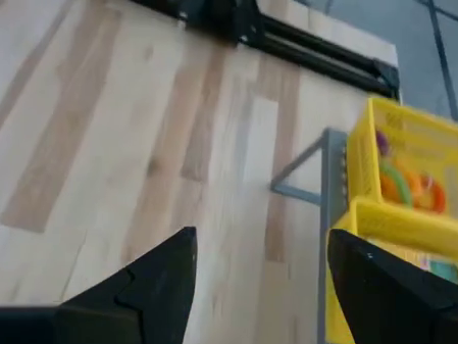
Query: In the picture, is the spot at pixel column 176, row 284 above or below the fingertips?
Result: below
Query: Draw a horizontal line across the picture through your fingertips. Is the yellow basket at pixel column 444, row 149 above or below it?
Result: above
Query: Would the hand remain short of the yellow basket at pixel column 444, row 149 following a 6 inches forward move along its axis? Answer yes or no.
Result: yes
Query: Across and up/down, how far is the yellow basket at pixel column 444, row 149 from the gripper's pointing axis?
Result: right by 8.4 inches, down by 1.2 inches
